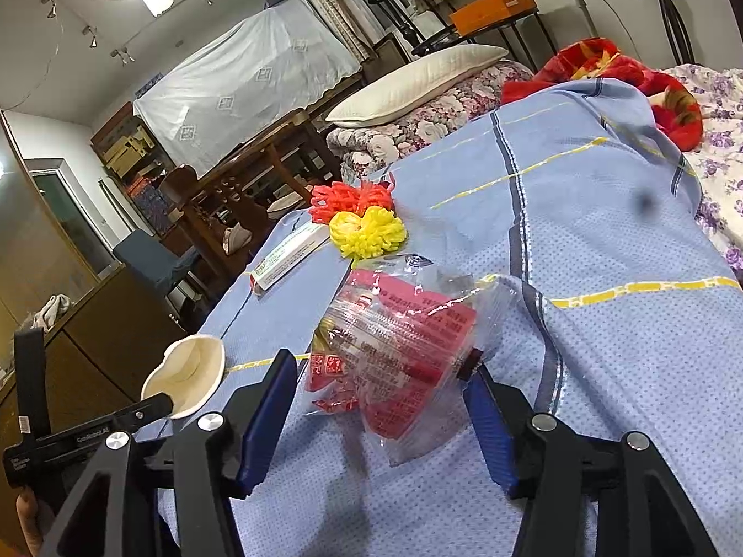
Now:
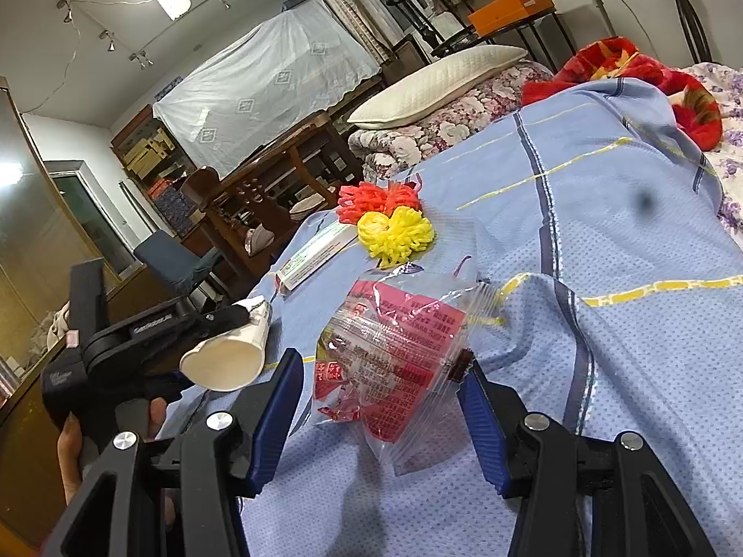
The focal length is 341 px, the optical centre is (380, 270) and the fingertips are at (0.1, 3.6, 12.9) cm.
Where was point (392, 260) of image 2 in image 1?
[364, 260]
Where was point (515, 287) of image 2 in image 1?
[484, 288]
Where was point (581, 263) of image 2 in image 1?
[552, 264]
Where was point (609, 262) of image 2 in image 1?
[580, 263]
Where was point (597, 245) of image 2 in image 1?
[568, 246]
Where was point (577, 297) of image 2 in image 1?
[545, 299]
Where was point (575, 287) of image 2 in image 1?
[545, 288]
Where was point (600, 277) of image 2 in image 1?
[571, 278]
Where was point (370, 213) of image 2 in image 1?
[342, 213]
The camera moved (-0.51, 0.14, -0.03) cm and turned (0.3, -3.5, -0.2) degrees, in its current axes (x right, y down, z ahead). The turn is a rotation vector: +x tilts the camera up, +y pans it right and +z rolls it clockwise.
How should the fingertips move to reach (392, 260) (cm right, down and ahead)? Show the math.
Same point in image 1: (364, 260)
Lens distortion: small
Without the rotation = (364, 260) rotated by (-0.3, 3.5, 0.2) degrees = (385, 262)
Parallax in x = 385 − 392 = -7 px, too small to triangulate
Estimated depth ≈ 24.7 cm
Right of the camera = (x − centre x) × depth / focal length = (392 − 380) × 24.7 / 341 = 0.9 cm
Down from the camera = (y − centre y) × depth / focal length = (260 − 270) × 24.7 / 341 = -0.7 cm
Offset = (right, down, depth) − fingertips = (0.9, -0.7, 24.7) − (0.1, 3.6, 12.9) = (0.8, -4.3, 11.8) cm
Between the fingers? no
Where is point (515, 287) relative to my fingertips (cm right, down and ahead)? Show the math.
Same point in image 1: (484, 288)
Lens distortion: small
Without the rotation = (484, 288) rotated by (-0.3, 3.5, 0.2) degrees = (507, 291)
Parallax in x = 507 − 515 = -8 px, too small to triangulate
Estimated depth ≈ 13.4 cm
Right of the camera ≈ 5.6 cm
Down from the camera ≈ 0.7 cm
Offset = (right, down, depth) − fingertips = (5.6, 0.7, 13.4) − (0.1, 3.6, 12.9) = (5.5, -2.9, 0.5) cm
Between the fingers? no
